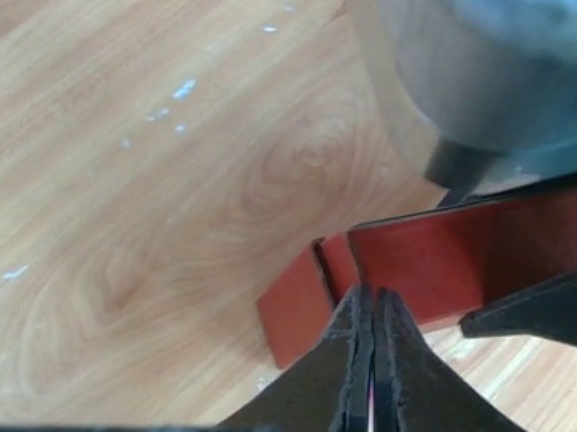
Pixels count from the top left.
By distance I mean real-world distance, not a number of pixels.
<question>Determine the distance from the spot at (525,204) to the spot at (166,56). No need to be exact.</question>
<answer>13 cm.</answer>
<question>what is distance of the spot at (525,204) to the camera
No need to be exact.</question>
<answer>16 cm.</answer>
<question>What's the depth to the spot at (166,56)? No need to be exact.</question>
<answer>24 cm.</answer>
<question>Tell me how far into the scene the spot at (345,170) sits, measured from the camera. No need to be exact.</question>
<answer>25 cm.</answer>
